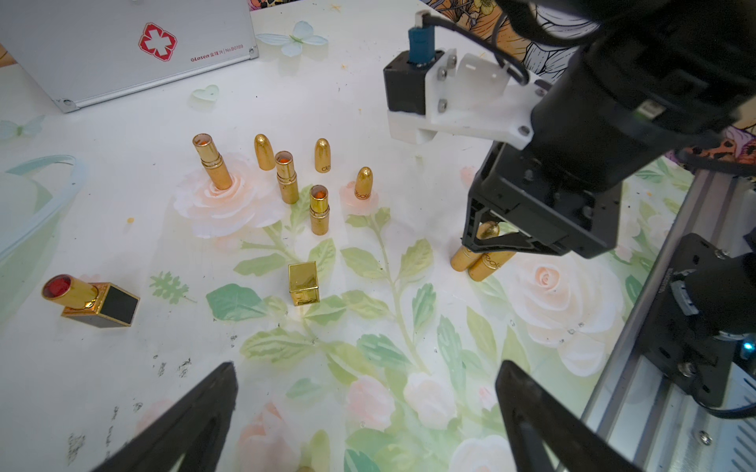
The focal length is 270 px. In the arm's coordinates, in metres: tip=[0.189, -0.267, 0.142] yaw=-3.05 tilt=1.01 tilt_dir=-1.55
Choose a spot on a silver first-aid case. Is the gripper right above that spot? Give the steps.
Silver first-aid case: pixel (95, 50)
Where the gripper would land: (350, 388)
Error right in the image ≈ -0.305 m
Error up in the image ≈ 0.314 m
Image right, in the arm's axes = (cos(yaw), sin(yaw)) = (cos(-3.05), sin(-3.05)) = (-0.996, -0.091)
Image up, in the arm's axes = (-sin(yaw), cos(yaw)) = (0.091, -0.996)
Move = error right * image right + error up * image up = -0.305 * (-0.996, -0.091) + 0.314 * (0.091, -0.996) = (0.332, -0.285) m
New position = tip + move = (0.189, -0.267) + (0.332, -0.285) = (0.521, -0.552) m
Length of the move = sqrt(0.332^2 + (-0.285)^2) = 0.438 m
Lined up (within 0.02 m)? 0.438 >= 0.02, so no
